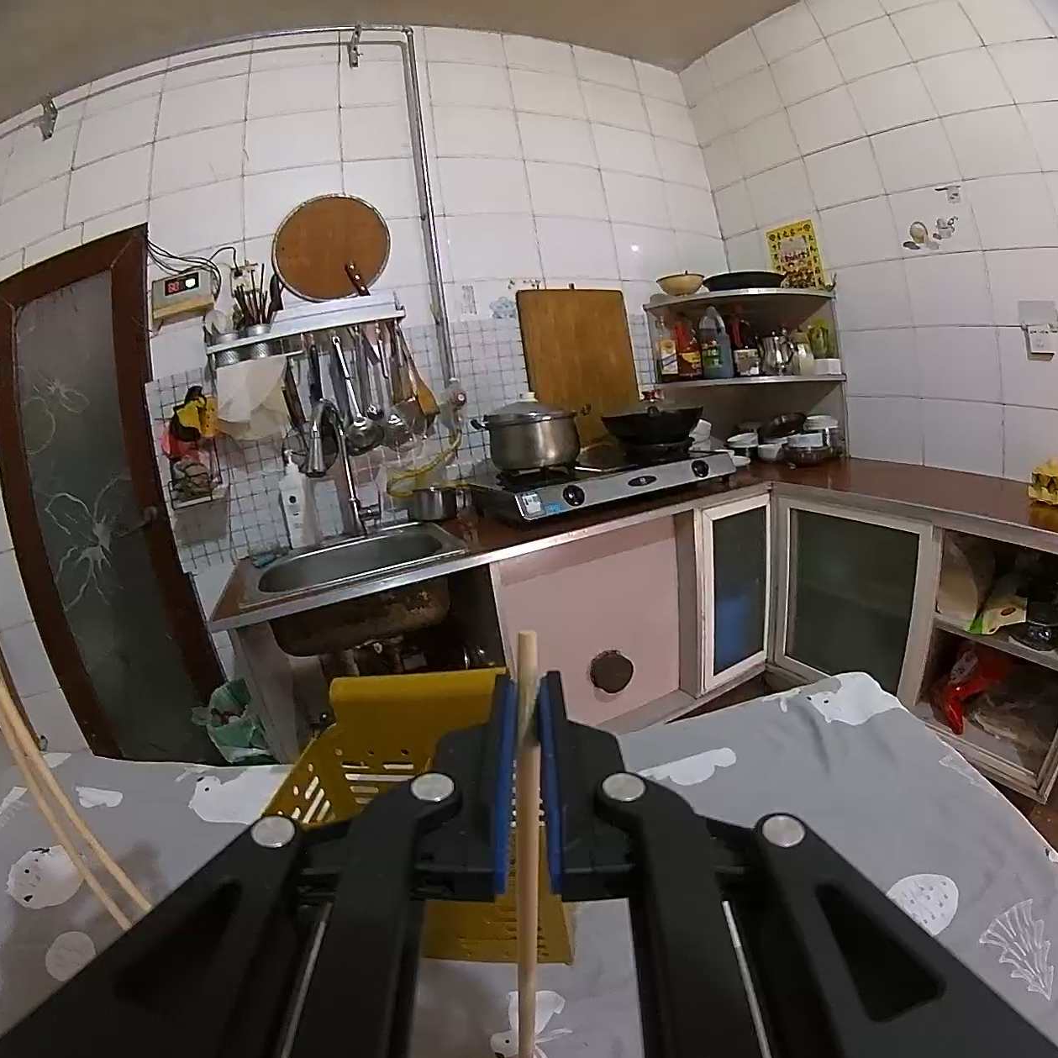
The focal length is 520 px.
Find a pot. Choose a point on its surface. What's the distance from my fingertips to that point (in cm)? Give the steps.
Where the fingertips would meet: pixel (528, 694), depth: about 12.9 cm
Pot: pixel (533, 434), depth: about 128.3 cm
Forward = object depth - fingertip depth = 128.3 - 12.9 = 115.4 cm
Right of the fingertips: about 2.2 cm
Down from the fingertips: about -33.2 cm
Straight-line distance = sqrt(forward^2 + right^2 + down^2) = sqrt(115.4^2 + 2.2^2 + (-33.2)^2) = 120.1 cm
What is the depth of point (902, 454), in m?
1.437
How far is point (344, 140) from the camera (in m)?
1.222
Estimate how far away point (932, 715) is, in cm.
104.5
